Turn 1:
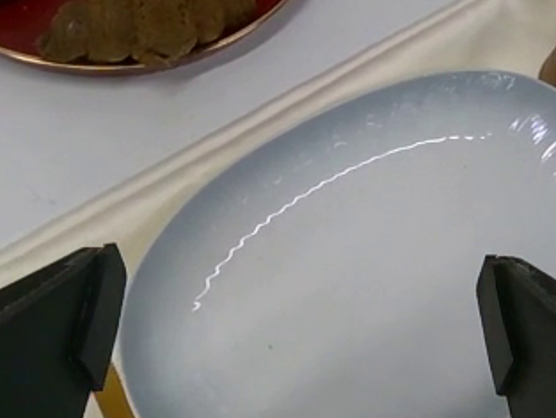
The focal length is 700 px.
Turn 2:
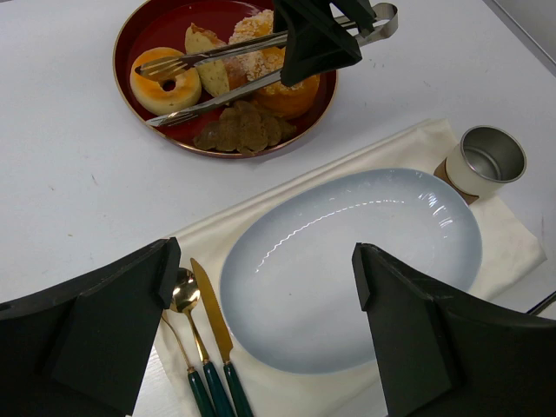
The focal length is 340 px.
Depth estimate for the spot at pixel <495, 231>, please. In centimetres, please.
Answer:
Around 43.8cm.
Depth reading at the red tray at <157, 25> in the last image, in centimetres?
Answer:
Around 49.5cm.
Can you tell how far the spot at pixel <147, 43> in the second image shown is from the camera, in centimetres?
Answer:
Around 48.0cm.
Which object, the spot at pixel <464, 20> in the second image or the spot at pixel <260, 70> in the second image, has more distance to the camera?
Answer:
The spot at pixel <464, 20> in the second image.
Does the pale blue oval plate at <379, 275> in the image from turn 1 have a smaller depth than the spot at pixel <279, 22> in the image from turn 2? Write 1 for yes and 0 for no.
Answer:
0
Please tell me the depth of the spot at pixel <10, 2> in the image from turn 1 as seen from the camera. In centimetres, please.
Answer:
Around 42.3cm.
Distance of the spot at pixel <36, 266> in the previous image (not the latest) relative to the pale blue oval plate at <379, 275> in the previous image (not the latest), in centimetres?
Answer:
Around 18.6cm.
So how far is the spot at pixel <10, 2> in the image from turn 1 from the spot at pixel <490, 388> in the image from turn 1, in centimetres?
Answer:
Around 35.8cm.
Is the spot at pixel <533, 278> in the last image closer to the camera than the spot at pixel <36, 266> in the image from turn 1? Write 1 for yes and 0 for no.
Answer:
0
